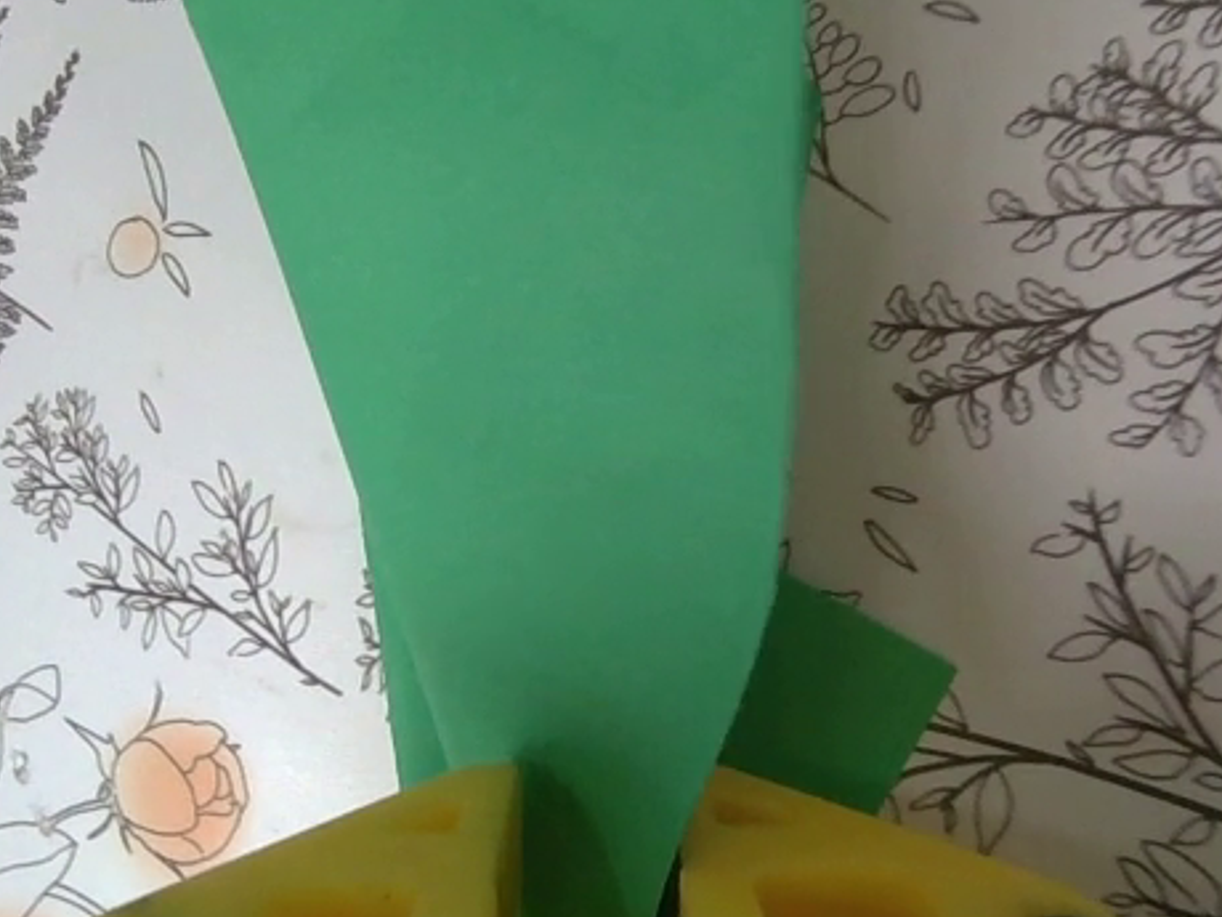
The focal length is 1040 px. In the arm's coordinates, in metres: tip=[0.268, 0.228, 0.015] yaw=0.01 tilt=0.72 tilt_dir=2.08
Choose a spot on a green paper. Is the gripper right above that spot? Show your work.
Green paper: pixel (498, 17)
Spot straight below the gripper: (586, 809)
Gap right in the image ≈ 0.002 m
Gap up in the image ≈ 0.067 m
Image right, in the arm's axes = (cos(yaw), sin(yaw)) = (cos(0.01), sin(0.01)) = (1.000, 0.010)
Image up, in the arm's axes = (-sin(yaw), cos(yaw)) = (-0.010, 1.000)
Move = gap right * image right + gap up * image up = 0.002 * (1.000, 0.010) + 0.067 * (-0.010, 1.000) = (0.001, 0.067) m
New position = tip + move = (0.268, 0.228) + (0.001, 0.067) = (0.269, 0.295) m
Distance to move = sqrt(0.001^2 + 0.067^2) = 0.067 m
Lined up (within 0.02 m)? 0.067 >= 0.02, so no
